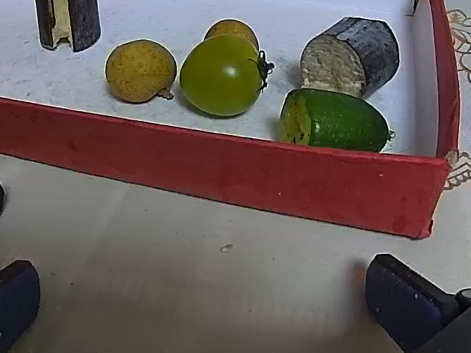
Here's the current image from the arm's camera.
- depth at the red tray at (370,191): 16.0 centimetres.
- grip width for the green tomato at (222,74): 3.4 centimetres.
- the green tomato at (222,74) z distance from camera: 21.1 centimetres.
